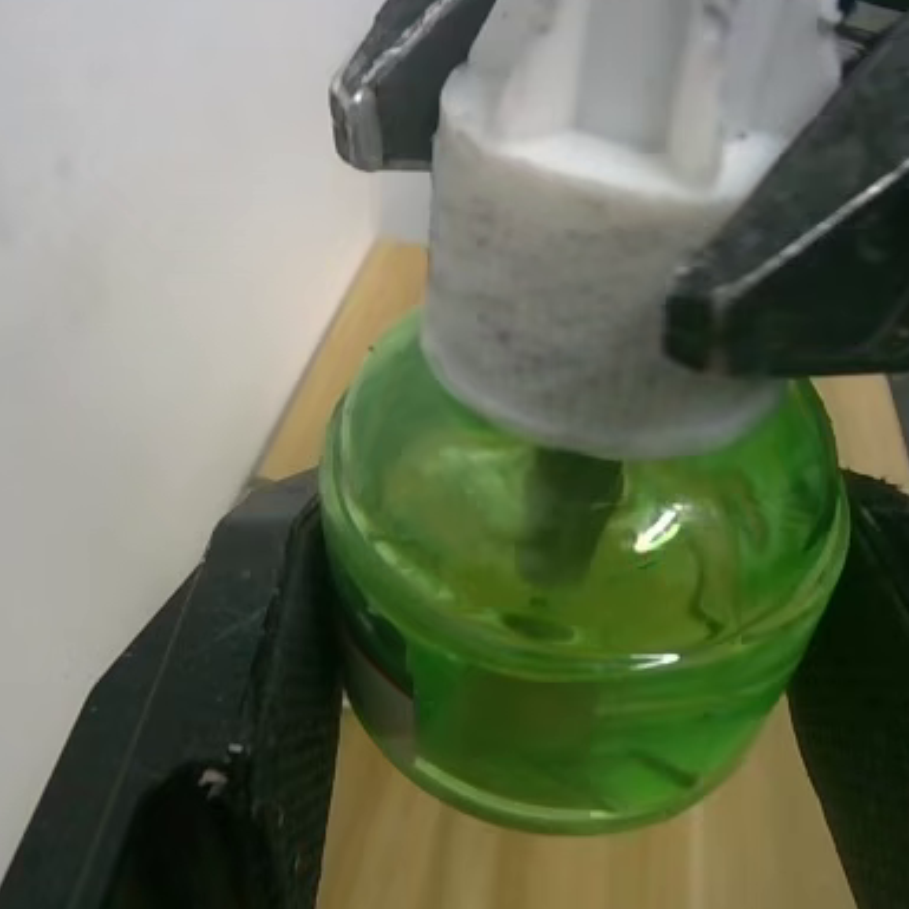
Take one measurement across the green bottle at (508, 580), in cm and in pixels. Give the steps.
Real size: about 3.7 cm
Edges: (328, 551), (811, 631)
Size in pixels = sqrt((811 - 328)^2 + (631 - 551)^2) = 490 px
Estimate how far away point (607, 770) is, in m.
0.07
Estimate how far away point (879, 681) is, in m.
0.07
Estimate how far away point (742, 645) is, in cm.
6.6
